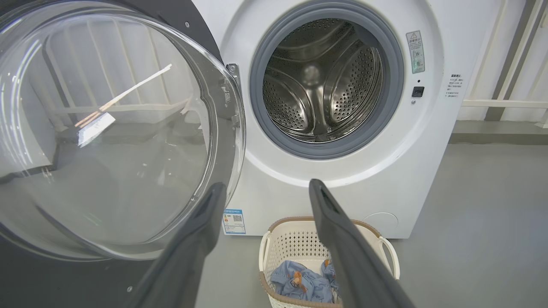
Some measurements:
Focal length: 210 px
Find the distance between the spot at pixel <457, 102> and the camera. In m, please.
0.417 m
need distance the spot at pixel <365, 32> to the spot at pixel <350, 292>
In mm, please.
456 mm
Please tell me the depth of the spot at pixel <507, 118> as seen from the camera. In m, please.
1.348 m
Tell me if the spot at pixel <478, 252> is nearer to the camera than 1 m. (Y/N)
Y
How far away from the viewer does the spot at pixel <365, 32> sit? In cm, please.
39.9 cm
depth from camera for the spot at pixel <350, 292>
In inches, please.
2.5 in
